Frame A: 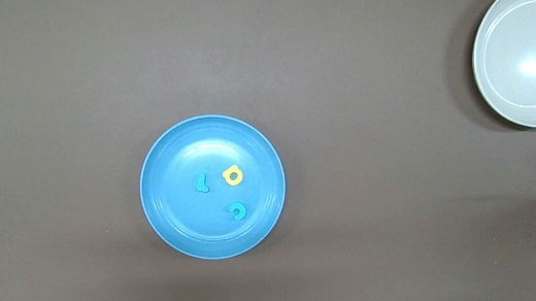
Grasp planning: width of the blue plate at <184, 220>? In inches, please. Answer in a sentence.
The estimated width of the blue plate at <184, 220> is 7.9 inches.
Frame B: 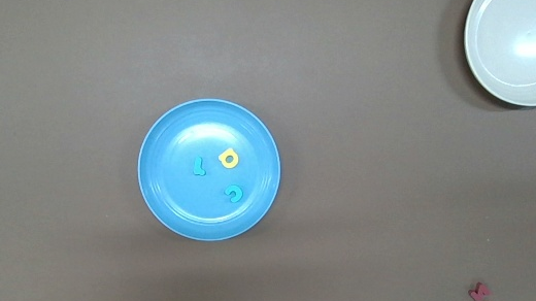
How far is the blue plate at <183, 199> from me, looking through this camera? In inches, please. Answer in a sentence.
The distance between the lens and the blue plate at <183, 199> is 22.7 inches.
